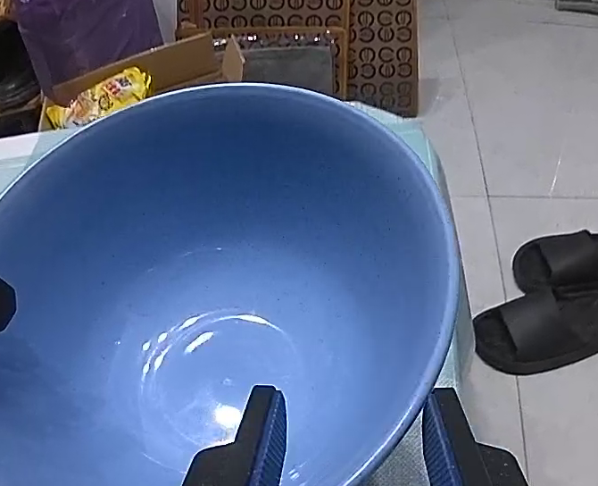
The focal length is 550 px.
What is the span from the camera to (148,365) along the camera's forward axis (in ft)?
0.696

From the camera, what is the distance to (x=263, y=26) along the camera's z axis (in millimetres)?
1047

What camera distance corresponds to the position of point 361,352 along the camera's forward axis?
7.10 inches

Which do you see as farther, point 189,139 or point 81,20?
point 81,20

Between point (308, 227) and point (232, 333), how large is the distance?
5.3 cm

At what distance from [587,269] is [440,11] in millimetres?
1084

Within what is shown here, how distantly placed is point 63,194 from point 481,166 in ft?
3.172

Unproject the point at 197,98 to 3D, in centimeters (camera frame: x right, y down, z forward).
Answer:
(-4.0, -5.6, 20.5)

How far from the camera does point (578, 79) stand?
4.065ft

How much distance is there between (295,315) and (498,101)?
114.7cm

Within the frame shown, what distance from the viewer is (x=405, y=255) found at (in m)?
0.164

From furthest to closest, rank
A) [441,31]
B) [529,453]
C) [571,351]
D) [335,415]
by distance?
[441,31] → [571,351] → [529,453] → [335,415]

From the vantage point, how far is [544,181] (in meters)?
0.996

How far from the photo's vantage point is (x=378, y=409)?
14.4cm

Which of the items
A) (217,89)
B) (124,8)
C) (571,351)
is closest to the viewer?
(217,89)

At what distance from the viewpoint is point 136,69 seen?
886 mm

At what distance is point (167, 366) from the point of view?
213 millimetres

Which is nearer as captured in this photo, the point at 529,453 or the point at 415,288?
the point at 415,288

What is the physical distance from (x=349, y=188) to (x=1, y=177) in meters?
0.412

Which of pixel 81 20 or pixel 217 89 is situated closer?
pixel 217 89

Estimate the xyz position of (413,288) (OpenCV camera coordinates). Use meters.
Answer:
(0.033, 0.013, 0.157)

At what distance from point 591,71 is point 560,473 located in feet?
3.582

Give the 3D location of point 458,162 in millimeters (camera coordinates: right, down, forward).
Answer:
(318, -165, 1064)
